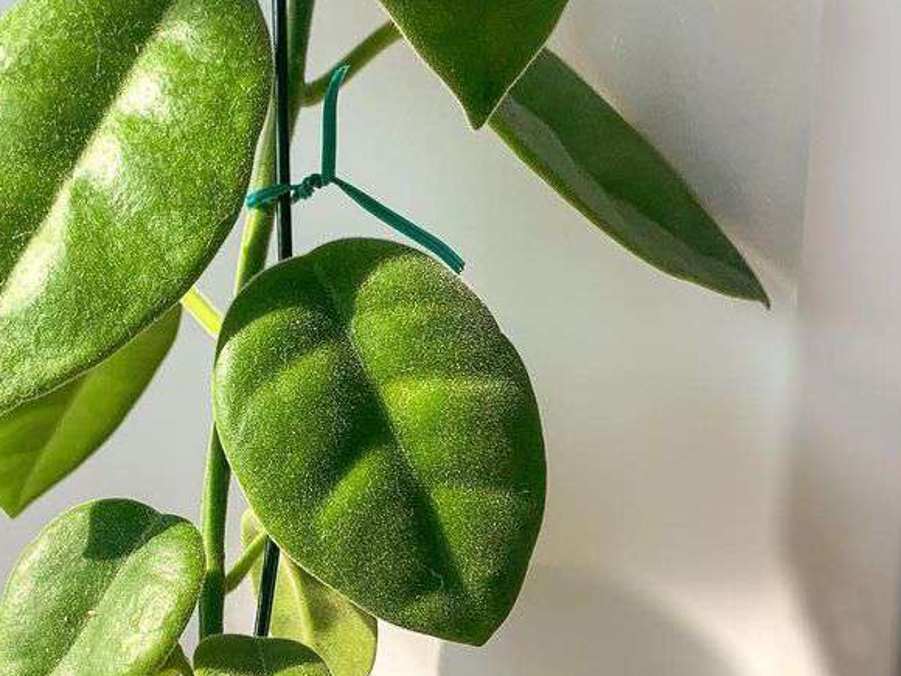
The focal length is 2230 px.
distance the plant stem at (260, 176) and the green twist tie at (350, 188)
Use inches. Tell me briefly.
I'd say 0.5 inches.
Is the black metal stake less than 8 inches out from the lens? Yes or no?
no
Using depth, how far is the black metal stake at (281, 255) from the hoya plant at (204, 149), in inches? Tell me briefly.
It comes to 1.2 inches.
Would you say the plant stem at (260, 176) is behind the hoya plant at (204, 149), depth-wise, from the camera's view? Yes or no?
yes
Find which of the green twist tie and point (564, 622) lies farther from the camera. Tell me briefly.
Point (564, 622) is deeper.
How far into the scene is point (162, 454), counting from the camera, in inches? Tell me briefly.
The camera is 14.4 inches from point (162, 454).
